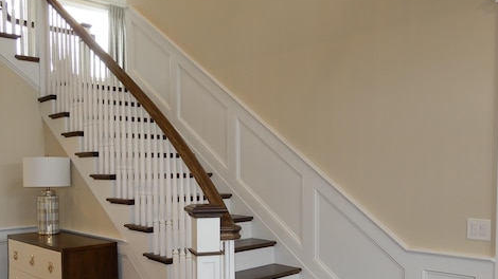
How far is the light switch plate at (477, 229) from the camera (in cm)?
272.5
